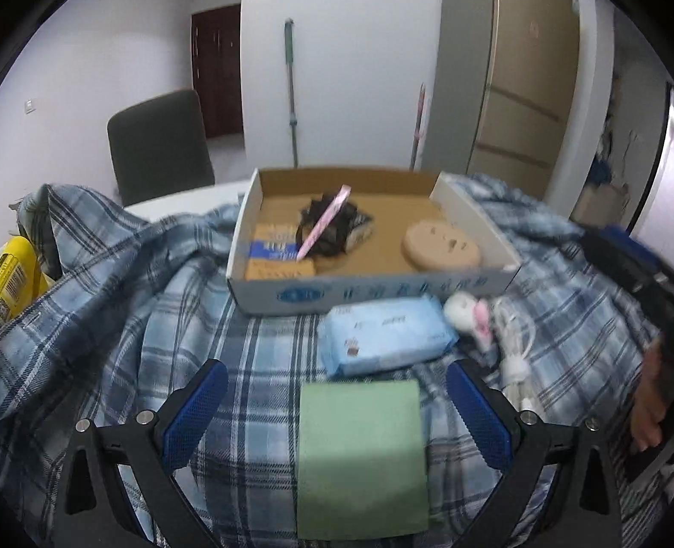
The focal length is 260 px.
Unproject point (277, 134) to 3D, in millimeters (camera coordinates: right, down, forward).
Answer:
(-298, -701, 1170)

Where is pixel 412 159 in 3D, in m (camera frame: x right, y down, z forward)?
(0.324, -0.497, 1.029)

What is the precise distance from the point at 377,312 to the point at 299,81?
1.271 m

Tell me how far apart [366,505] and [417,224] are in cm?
24.6

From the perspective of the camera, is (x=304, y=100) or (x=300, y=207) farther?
(x=304, y=100)

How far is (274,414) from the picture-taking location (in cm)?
13.9

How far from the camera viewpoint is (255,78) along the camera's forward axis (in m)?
0.948

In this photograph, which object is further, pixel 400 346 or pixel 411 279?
pixel 411 279

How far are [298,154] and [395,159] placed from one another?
0.529 metres

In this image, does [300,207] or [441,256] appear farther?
[300,207]

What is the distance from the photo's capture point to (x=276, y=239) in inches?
8.83

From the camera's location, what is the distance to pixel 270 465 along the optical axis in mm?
115

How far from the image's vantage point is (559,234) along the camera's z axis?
0.870 ft

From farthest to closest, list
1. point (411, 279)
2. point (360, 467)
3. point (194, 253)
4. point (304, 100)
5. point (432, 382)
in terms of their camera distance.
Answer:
1. point (304, 100)
2. point (194, 253)
3. point (411, 279)
4. point (432, 382)
5. point (360, 467)

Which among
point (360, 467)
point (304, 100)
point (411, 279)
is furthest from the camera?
point (304, 100)

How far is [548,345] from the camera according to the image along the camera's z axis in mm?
176

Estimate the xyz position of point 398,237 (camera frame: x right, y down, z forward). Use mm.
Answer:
(65, -39, 271)

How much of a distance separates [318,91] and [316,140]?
0.262 m

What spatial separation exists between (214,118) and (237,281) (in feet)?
13.153

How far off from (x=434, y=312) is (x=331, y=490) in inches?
5.02

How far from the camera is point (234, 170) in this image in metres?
2.443

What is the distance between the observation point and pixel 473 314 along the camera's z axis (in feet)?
0.548

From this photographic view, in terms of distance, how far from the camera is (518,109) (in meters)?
0.698
